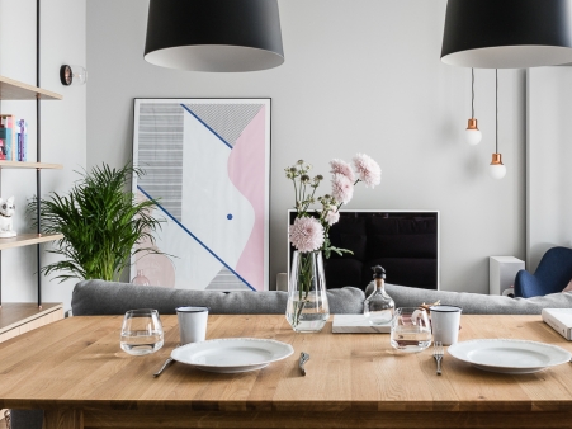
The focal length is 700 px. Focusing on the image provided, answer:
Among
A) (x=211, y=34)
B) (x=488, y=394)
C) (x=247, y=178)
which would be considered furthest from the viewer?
(x=247, y=178)

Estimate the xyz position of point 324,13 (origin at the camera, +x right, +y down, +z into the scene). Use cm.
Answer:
(27, -142, 487)

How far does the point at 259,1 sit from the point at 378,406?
966 millimetres

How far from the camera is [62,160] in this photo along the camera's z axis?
186 inches

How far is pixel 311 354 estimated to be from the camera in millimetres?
1612

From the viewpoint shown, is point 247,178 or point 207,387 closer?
point 207,387

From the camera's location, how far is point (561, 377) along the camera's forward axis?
1.38m

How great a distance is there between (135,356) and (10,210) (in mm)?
2228

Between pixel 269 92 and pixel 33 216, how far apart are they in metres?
1.73

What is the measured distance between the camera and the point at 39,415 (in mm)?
2307

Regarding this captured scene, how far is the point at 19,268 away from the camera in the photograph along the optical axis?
4152 mm

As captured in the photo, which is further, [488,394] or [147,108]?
[147,108]

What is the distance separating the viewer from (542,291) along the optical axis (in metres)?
4.39

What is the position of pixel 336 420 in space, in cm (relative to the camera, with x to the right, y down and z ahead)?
(10, 38, 132)

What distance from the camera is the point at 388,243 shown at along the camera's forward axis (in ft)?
15.4

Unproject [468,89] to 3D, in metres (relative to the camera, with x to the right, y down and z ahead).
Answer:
(1.28, -0.87, 4.77)

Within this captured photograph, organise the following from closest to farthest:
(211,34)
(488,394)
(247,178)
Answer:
1. (488,394)
2. (211,34)
3. (247,178)

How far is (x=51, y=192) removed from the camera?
4.49 meters

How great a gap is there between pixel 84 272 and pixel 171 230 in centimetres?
84

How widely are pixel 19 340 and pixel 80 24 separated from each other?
361cm

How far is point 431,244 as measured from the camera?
4.66 metres

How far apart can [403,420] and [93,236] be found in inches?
125

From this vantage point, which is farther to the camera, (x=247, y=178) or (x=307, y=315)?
(x=247, y=178)
